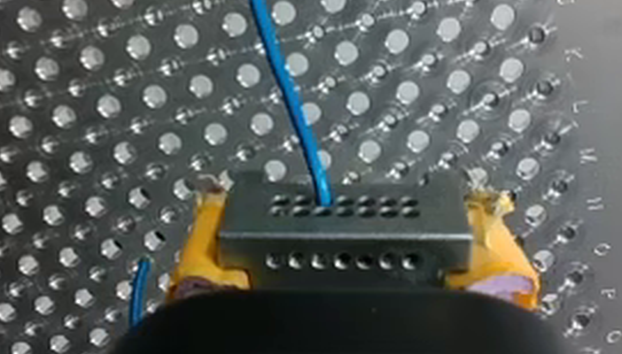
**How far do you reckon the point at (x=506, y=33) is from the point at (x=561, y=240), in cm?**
roughly 8.8 cm

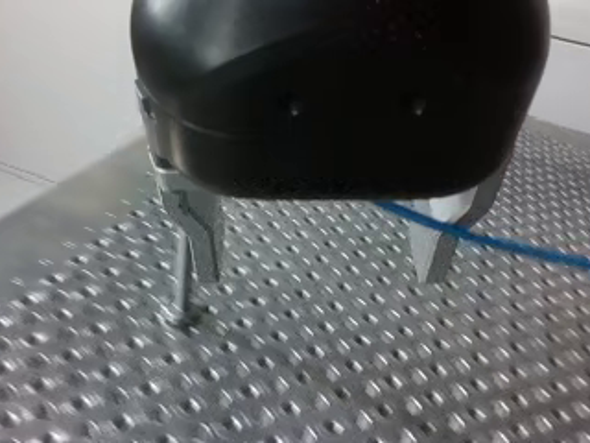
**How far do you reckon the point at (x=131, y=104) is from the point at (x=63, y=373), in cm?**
roughly 128.6 cm

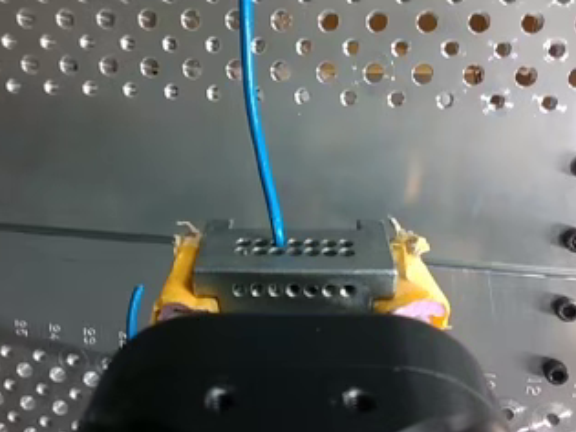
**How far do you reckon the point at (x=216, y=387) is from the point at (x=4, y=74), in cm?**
roughly 24.4 cm

